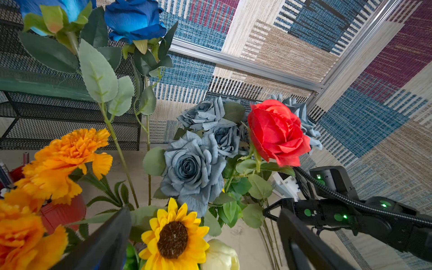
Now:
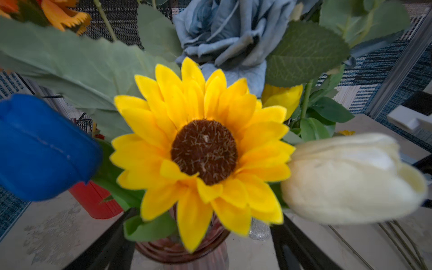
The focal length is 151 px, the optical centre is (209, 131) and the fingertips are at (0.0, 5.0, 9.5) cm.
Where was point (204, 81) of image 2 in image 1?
[177, 209]
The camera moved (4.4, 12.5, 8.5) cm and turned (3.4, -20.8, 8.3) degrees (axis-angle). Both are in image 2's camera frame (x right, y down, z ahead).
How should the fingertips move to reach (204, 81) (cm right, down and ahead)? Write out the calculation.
Match in image 1: (177, 209)
Lens distortion: small, but non-square pixels can throw off triangulation
Depth by eye ≈ 8.4 cm
Right of the camera ≈ -0.3 cm
Down from the camera ≈ -2.6 cm
From the fingertips = (right, down, depth) - fingertips = (-0.3, -2.6, 8.4) - (0.0, 5.0, 9.5) = (-0.3, -7.6, -1.1) cm
If I closed now, would that point be between the fingertips? no
